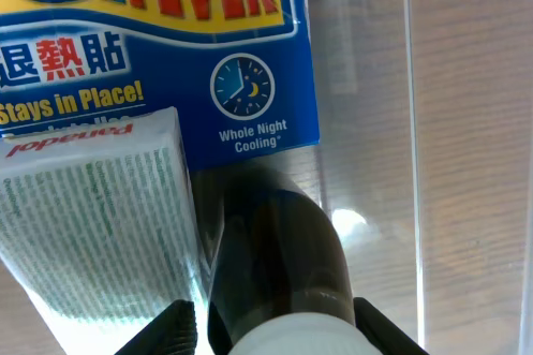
[request] How far is the container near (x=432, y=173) displaced sideways from the gripper fingers? Reply in plain English.
[reply] Should be 8.5 cm right.
[request] What's the image-vertical offset of the container from the gripper's line in the wrist camera? Reply in plain English.
[reply] Moving 0.6 cm up aligns it.
[request] find the forward offset of the container from the fingertips along the tool axis
Reply in plain English.
[reply] 8.7 cm more.
